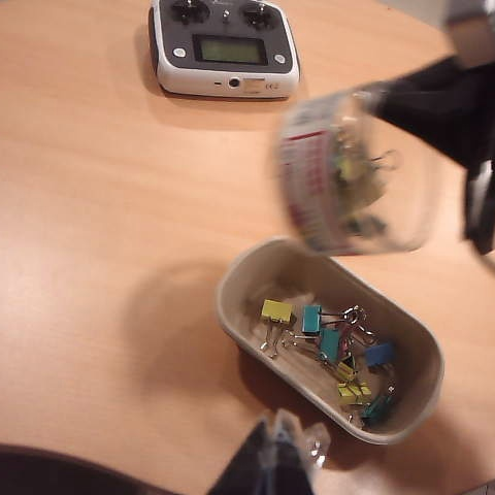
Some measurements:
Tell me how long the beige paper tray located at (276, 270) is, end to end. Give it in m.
I'd put the beige paper tray located at (276, 270) at 0.188 metres.
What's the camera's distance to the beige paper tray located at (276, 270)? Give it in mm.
421 millimetres, roughly.
